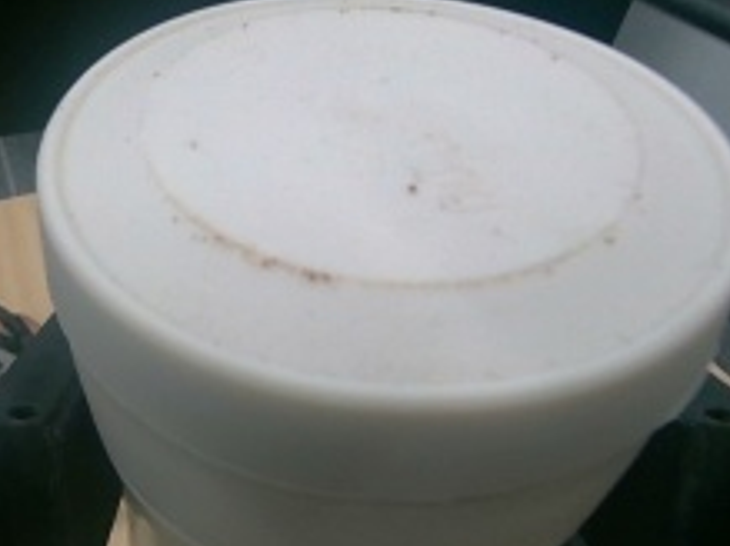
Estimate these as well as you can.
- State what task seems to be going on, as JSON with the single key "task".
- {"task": "gripping or approaching a round white container-like object"}
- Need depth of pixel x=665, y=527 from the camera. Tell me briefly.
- Roughly 8.1 cm.
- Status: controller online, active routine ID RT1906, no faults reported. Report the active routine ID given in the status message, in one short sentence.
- The active routine ID is RT1906.
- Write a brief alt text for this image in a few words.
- Close-up of a round white object with brown specks
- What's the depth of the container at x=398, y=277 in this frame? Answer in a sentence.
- It's 5.5 cm away.
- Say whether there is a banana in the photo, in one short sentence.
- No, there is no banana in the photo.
